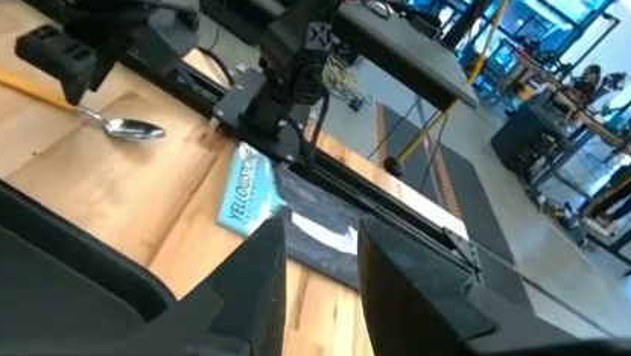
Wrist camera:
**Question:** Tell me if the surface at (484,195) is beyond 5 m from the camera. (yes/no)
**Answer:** no

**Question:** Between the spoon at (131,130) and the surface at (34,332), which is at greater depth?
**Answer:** spoon at (131,130)

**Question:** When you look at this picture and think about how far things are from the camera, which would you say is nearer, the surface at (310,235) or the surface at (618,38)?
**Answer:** surface at (310,235)

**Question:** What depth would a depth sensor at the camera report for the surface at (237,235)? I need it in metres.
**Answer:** 0.51

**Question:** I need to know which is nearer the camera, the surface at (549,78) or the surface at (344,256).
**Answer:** surface at (344,256)

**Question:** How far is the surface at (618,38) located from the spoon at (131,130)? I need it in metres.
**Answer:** 5.07

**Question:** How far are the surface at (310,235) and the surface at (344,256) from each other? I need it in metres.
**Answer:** 0.05

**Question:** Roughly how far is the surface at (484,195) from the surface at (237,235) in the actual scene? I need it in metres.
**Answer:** 3.19

